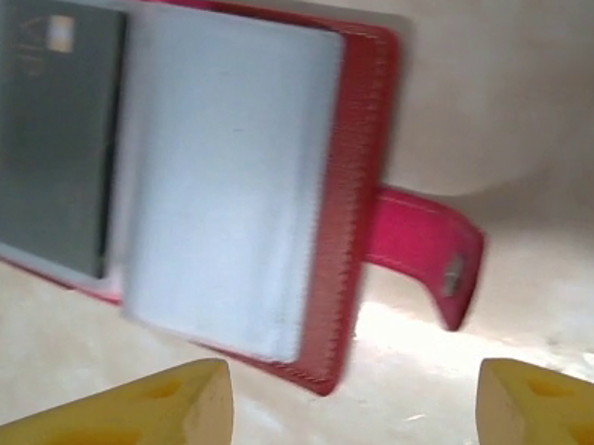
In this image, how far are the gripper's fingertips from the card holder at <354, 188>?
The distance separating the card holder at <354, 188> from the fingertips is 70 millimetres.
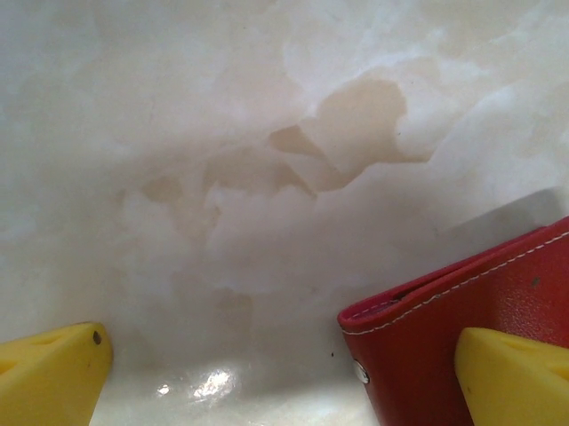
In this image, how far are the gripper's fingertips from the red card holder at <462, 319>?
The distance separating the red card holder at <462, 319> from the fingertips is 50 millimetres.
